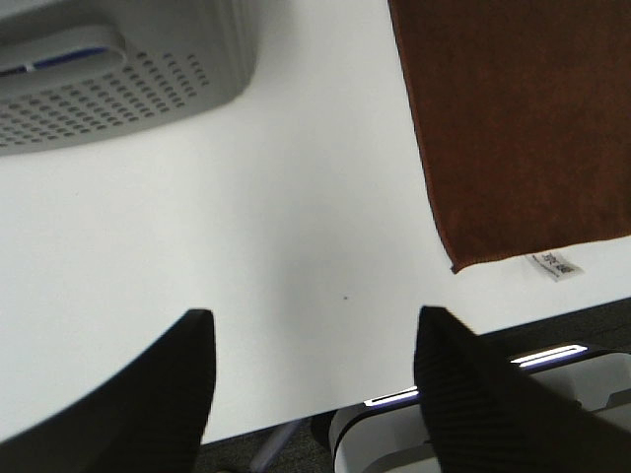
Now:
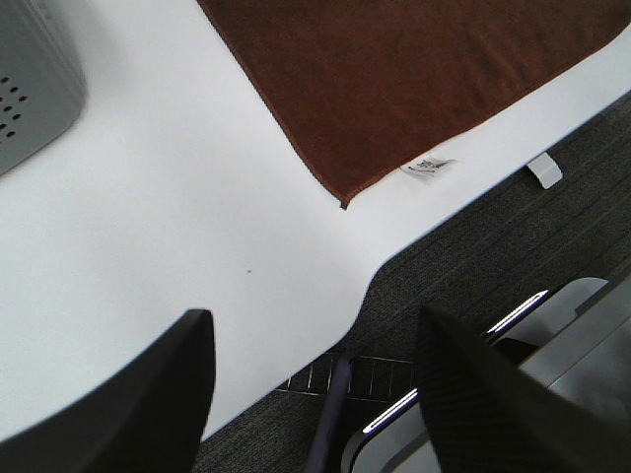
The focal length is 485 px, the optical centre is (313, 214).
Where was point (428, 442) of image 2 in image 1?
[432, 458]
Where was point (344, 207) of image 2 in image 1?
[455, 271]
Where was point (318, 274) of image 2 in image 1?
[408, 325]
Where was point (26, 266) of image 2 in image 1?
[157, 220]
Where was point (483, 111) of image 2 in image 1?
[629, 226]
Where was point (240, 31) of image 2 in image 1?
[419, 51]
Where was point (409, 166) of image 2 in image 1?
[534, 255]
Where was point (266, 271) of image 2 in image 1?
[362, 304]
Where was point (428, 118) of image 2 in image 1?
[571, 213]
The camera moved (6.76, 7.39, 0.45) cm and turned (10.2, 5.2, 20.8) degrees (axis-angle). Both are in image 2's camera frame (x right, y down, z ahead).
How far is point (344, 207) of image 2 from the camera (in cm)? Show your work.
Same point in image 1: (455, 271)
Lens distortion: small
Without the rotation = (455, 271) rotated by (-10.2, -5.2, -20.8) degrees = (439, 310)
Shift in y = 310 - 207 = 103 px
Pixels from centre = 310 - 214 = 96 px
Depth = (focal length · move down - pixels from centre · move ahead) / shift = (485 · 7.39 - 96 · 0.45) / 103 = (3584.15 - 43.2) / 103 = 3540.95 / 103 = 34.4 cm
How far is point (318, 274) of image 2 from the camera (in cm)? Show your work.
Same point in image 1: (408, 325)
Lens distortion: small
Without the rotation = (408, 325) rotated by (-10.2, -5.2, -20.8) degrees = (418, 380)
Shift in y = 380 - 274 = 106 px
Pixels from centre = 380 - 214 = 166 px
Depth = (focal length · move down - pixels from centre · move ahead) / shift = (485 · 7.39 - 166 · 0.45) / 106 = (3584.15 - 74.7) / 106 = 3509.45 / 106 = 33.1 cm
